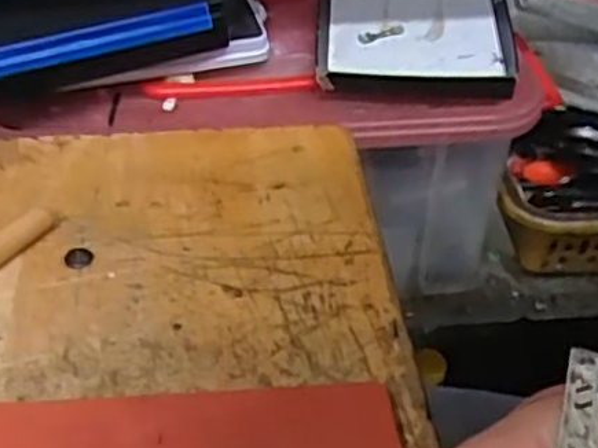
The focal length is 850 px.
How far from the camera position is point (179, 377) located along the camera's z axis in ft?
0.913

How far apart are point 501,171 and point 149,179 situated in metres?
0.229

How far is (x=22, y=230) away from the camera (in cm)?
31.4

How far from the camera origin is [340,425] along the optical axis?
0.857ft

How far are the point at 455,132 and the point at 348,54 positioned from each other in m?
0.075

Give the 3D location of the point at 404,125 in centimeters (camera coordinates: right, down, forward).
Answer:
(5.3, -5.1, 43.9)

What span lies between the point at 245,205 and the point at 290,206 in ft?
0.060

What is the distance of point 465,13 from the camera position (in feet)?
1.649

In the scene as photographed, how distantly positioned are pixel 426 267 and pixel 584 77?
0.560 ft

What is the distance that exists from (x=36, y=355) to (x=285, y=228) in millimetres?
106

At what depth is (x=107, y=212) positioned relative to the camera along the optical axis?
1.102ft

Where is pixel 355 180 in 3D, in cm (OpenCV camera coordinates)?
(2.3, -1.8, 35.9)

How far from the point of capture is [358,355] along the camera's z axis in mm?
288

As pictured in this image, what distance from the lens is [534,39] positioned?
616mm

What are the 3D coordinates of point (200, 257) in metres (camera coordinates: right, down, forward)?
(-0.038, 0.012, 0.320)

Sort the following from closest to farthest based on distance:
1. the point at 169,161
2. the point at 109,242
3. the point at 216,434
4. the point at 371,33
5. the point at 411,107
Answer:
the point at 216,434, the point at 109,242, the point at 169,161, the point at 411,107, the point at 371,33

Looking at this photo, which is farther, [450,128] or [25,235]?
[450,128]

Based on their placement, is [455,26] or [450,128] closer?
[450,128]

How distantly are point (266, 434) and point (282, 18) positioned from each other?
0.308 meters

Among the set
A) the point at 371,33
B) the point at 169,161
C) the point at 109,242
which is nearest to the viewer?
the point at 109,242

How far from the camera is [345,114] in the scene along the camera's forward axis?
44.6 cm

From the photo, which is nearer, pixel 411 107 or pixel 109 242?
pixel 109 242

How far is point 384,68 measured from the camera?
1.464 feet
